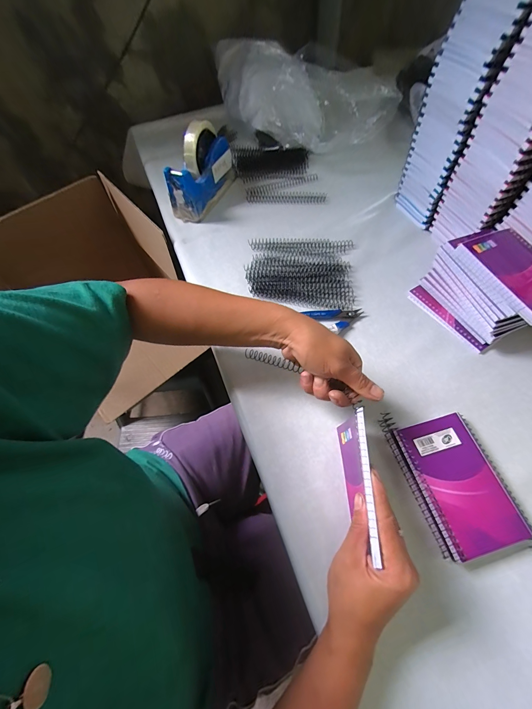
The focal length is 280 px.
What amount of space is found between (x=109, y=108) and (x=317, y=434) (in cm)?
93.1

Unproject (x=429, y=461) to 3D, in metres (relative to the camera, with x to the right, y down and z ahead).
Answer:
(0.182, 0.119, 0.315)

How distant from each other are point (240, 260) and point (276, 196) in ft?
0.623

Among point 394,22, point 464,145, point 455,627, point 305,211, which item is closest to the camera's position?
point 455,627

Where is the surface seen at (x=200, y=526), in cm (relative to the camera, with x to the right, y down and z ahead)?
(-8.6, 22.7, 37.5)

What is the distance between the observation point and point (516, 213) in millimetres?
382

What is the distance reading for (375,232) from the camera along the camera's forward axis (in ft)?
1.676

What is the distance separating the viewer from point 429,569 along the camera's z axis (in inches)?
11.20

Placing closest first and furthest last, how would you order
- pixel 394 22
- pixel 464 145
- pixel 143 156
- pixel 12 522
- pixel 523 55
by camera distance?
1. pixel 12 522
2. pixel 523 55
3. pixel 464 145
4. pixel 143 156
5. pixel 394 22

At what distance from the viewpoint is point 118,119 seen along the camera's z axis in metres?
0.749

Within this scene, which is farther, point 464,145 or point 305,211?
point 305,211

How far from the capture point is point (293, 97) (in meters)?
0.551

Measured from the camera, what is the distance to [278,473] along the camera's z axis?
0.330 meters

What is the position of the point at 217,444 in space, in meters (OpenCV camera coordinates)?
(-0.083, 0.153, 0.480)

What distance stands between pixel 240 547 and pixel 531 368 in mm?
470

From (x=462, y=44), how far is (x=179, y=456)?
67.8cm

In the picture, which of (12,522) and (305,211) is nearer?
(12,522)

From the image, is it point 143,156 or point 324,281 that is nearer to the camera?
point 324,281

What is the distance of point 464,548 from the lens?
0.276 m

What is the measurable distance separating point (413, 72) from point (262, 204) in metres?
0.458

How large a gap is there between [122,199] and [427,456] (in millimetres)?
762

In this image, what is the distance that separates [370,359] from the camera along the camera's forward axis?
1.303 ft

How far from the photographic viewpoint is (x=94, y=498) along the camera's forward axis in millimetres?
223
